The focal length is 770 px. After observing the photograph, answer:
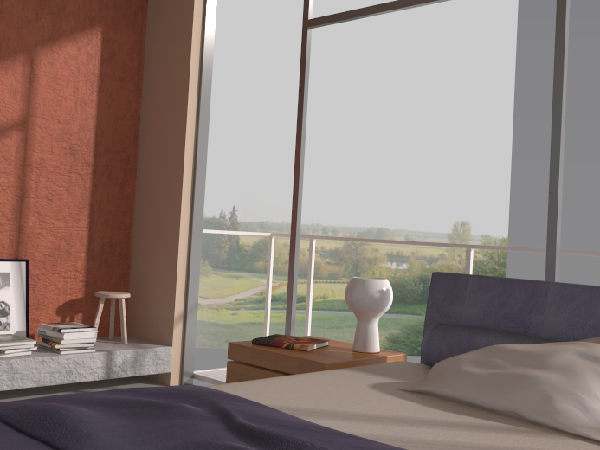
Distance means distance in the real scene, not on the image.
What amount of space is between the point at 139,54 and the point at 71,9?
0.61 metres

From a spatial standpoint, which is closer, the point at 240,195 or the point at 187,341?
the point at 187,341

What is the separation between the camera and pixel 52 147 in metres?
5.25

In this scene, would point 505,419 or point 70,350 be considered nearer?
point 505,419

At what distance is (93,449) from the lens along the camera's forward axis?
1.71m

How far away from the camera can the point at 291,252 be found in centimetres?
473

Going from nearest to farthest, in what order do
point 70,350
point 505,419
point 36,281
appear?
point 505,419
point 70,350
point 36,281

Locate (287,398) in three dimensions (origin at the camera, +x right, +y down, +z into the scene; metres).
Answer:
(-0.04, 0.55, 2.47)

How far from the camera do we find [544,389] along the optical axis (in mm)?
2326

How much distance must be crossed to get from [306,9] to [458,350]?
2563mm

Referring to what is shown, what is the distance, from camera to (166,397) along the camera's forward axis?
7.43ft

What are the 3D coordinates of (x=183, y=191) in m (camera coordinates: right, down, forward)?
(-0.81, -0.23, 5.32)

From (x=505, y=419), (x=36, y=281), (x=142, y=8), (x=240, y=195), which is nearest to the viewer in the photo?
(x=505, y=419)

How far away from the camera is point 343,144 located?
2256 cm

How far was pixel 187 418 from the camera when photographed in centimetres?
199

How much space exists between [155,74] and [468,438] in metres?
4.19

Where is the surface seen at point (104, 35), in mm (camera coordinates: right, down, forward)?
(-1408, -1362, 5493)

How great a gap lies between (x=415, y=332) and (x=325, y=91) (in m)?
7.59

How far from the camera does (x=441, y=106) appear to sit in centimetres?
2285

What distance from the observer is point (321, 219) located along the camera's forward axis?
22474 mm

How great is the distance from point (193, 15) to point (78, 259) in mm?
1893

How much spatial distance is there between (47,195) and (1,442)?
3.67 meters

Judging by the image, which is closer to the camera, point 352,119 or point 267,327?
point 267,327
